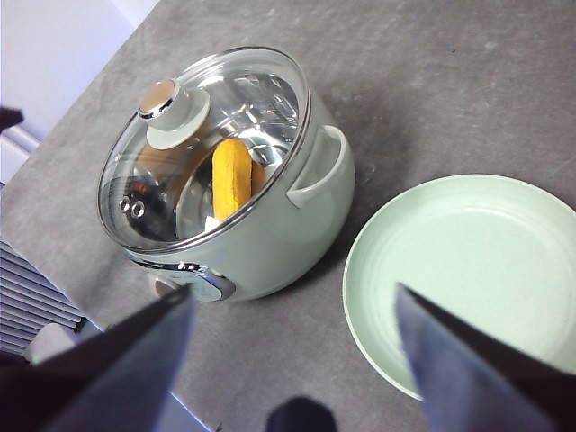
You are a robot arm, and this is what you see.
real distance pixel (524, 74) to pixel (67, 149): 81.4 cm.
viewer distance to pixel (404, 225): 39.3 cm.
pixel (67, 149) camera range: 83.4 cm.
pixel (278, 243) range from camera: 35.3 cm.
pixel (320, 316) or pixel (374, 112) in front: Pixel (320, 316).
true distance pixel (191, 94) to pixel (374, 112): 23.3 cm.
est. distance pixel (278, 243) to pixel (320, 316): 9.5 cm.
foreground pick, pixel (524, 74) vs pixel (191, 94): Pixel (191, 94).
